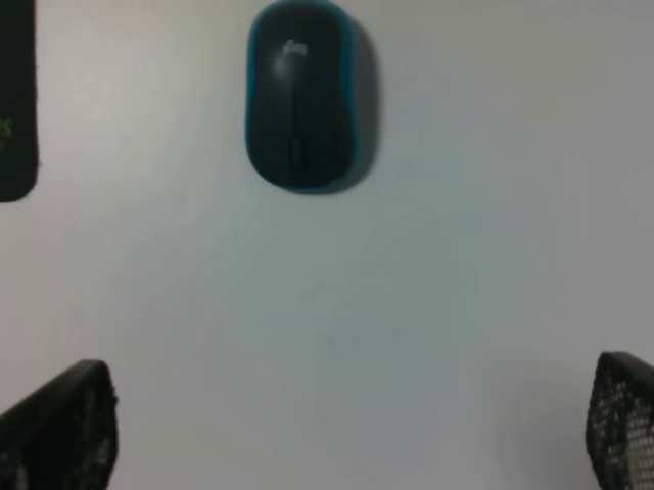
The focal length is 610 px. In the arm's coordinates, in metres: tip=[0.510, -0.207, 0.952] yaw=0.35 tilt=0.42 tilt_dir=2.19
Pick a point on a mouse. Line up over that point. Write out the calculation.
Mouse: at (298, 97)
Spot straight below the gripper: (380, 309)
Error right in the picture ≈ -0.038 m
Error up in the picture ≈ 0.104 m
Picture right, in the arm's axes = (cos(yaw), sin(yaw)) = (cos(0.35), sin(0.35)) = (0.939, 0.343)
Picture up, in the arm's axes = (-sin(yaw), cos(yaw)) = (-0.343, 0.939)
Move = error right × picture right + error up × picture up = -0.038 × (0.939, 0.343) + 0.104 × (-0.343, 0.939) = (-0.071, 0.085) m
Target = tip + move = (0.510, -0.207) + (-0.071, 0.085) = (0.439, -0.122) m
Distance to move = √((-0.071)² + 0.085²) = 0.111 m
Lined up before moving (within 0.02 m)? 0.111 ≥ 0.02, so no
